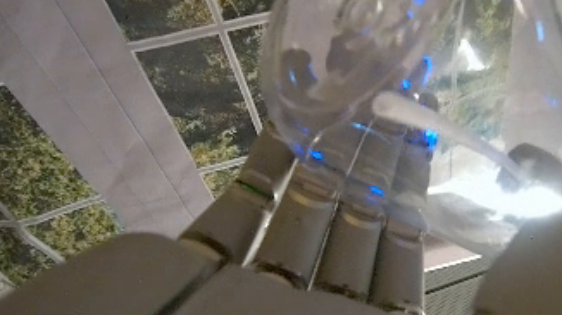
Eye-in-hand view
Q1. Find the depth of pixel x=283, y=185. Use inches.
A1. 4.7 inches

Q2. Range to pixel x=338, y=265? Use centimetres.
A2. 10.3 centimetres

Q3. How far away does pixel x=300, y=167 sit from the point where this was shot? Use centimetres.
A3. 12.1 centimetres

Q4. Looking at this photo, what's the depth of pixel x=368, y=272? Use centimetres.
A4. 10.4 centimetres

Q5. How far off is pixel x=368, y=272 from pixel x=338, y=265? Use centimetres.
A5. 0.9 centimetres

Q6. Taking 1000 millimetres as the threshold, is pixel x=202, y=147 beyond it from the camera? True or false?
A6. False

